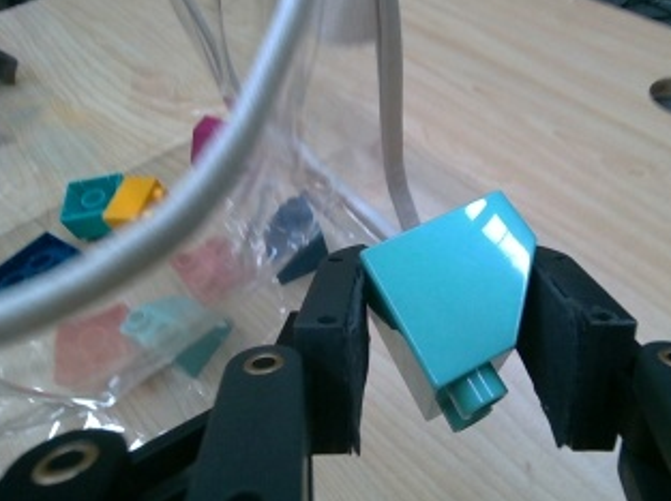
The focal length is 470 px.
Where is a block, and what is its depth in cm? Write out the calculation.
Position in the image: (88, 193)
Opposite edges: (80, 238), (95, 178)
Size in pixels = sqrt((95 - 80)**2 + (238 - 178)**2) = 62 px
Physical size ~ 3.8 cm
Distance = focal length * physical size / size in pixels = 470 * 3.8 / 62 = 28.8 cm
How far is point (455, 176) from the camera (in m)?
0.31
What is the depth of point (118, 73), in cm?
39.1
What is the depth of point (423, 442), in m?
0.21
